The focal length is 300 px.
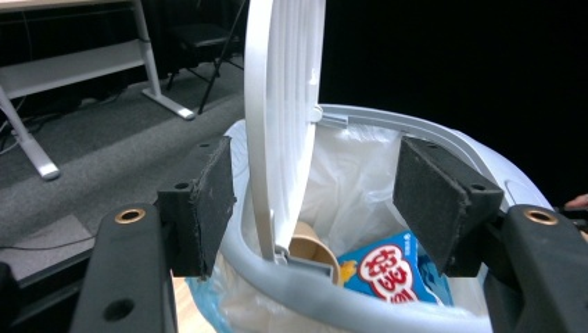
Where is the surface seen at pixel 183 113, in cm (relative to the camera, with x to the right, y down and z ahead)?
(-70.6, -34.4, 192.3)

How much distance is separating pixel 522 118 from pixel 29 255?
1.64 metres

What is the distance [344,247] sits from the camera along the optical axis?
32.0 cm

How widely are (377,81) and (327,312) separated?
2.798 ft

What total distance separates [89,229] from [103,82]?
3.951ft

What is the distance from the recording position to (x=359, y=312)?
12.6 cm

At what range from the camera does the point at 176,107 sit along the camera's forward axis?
196.4 cm

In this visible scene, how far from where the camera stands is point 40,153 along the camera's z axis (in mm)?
1491

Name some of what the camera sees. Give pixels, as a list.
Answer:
- clear-bagged bin (361,305)

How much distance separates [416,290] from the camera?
0.23 meters

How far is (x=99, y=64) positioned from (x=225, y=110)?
29.89 inches

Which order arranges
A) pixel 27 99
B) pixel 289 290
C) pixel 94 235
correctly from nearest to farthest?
1. pixel 289 290
2. pixel 94 235
3. pixel 27 99

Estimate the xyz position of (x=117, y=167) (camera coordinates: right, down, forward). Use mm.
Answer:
(-900, 2, 1522)

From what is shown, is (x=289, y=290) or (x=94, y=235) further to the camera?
(x=94, y=235)

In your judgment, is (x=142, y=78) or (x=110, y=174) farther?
(x=142, y=78)

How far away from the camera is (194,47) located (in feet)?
5.94

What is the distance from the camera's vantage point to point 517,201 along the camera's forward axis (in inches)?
7.18

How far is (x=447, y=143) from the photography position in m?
0.24
